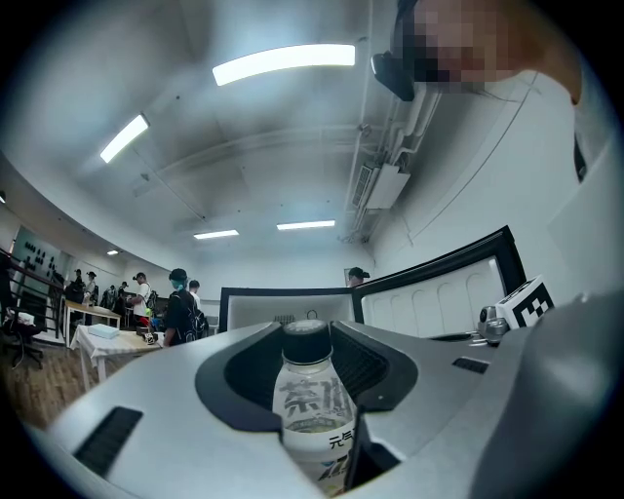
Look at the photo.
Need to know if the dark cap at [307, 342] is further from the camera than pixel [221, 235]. no
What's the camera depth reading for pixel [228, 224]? 3.72 m
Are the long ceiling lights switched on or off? Switched on
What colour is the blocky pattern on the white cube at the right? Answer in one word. Black
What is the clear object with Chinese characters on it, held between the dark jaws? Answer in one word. Bottle
